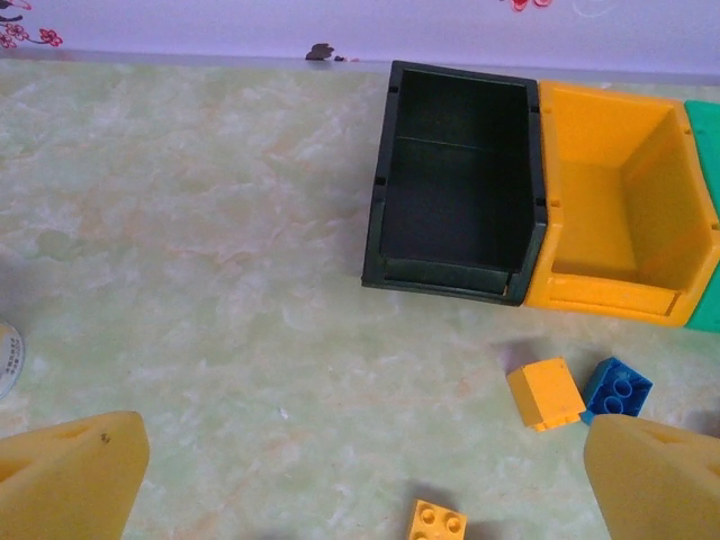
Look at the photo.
<question>which is bigger, the yellow brick seen at (x=543, y=388) or the black bin seen at (x=458, y=210), in real life?
[A] the yellow brick [B] the black bin</question>
<answer>[B] the black bin</answer>
<question>Tell me if the orange bin seen at (x=631, y=250) is up or down from the blue lego seen at (x=615, y=390) in this photo.
[A] down [B] up</question>
<answer>[B] up</answer>
<question>with the yellow brick seen at (x=543, y=388) as reference, is the black bin seen at (x=458, y=210) up or down in the image
[A] up [B] down</question>
<answer>[A] up</answer>
<question>Toward which side of the image, left or right, must the yellow brick seen at (x=543, y=388) move to be horizontally centred?
[A] right [B] left</question>
<answer>[B] left</answer>
<question>in the image, relative to the orange bin seen at (x=631, y=250), is the black bin seen at (x=458, y=210) left or right?
[A] left [B] right</question>
<answer>[A] left</answer>
<question>I need the blue lego seen at (x=615, y=390) at the black bin seen at (x=458, y=210). Do I move it left or right in the picture?
[A] left [B] right</question>
<answer>[A] left</answer>
